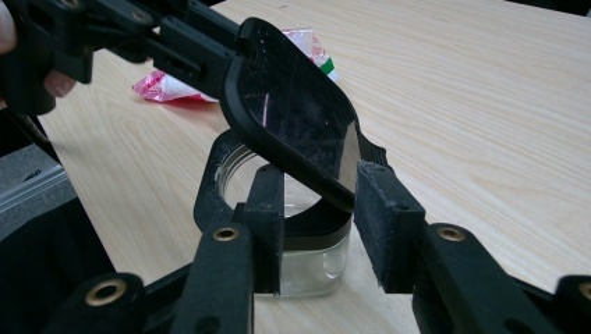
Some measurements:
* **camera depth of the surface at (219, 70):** 129 mm.
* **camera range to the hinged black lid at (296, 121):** 137 mm.
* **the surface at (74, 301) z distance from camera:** 52 mm.
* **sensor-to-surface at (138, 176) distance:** 272 mm.
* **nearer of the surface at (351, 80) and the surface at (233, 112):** The surface at (233, 112).
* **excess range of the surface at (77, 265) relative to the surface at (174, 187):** 47 mm.
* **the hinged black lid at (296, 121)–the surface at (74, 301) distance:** 103 mm.
